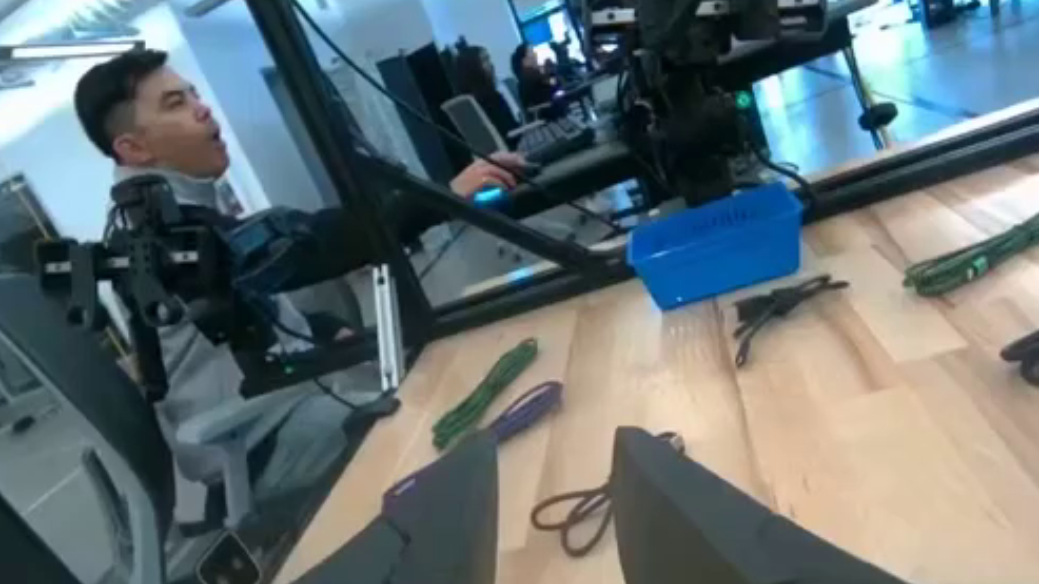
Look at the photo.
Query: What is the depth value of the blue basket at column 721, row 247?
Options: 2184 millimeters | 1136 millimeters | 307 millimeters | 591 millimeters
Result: 591 millimeters
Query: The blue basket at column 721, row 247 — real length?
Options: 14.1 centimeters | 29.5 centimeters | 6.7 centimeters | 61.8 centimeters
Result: 14.1 centimeters
